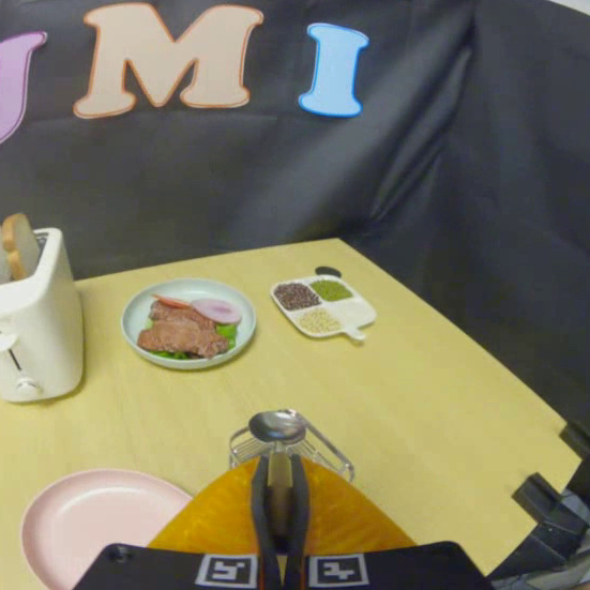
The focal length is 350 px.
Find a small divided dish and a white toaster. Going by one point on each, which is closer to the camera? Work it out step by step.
Small divided dish: pixel (332, 317), depth ≈ 56.6 cm
White toaster: pixel (17, 317), depth ≈ 27.5 cm
Compare the depths: 27.5 < 56.6
Closer: white toaster
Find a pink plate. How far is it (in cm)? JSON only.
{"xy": [103, 508], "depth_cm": 26.3}
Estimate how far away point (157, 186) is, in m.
0.631
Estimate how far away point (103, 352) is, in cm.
44.7
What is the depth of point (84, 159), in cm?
51.9
